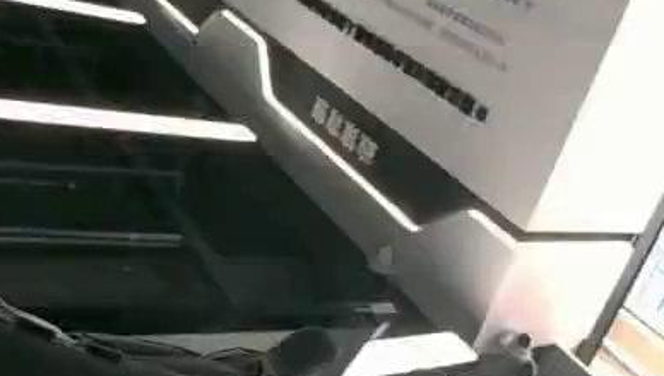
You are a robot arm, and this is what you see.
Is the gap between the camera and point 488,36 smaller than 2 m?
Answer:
No.
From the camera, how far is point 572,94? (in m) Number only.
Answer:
3.01
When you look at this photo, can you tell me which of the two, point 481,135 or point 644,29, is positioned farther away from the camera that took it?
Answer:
point 481,135
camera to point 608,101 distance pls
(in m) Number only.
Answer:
3.04
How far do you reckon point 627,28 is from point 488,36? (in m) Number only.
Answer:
0.70
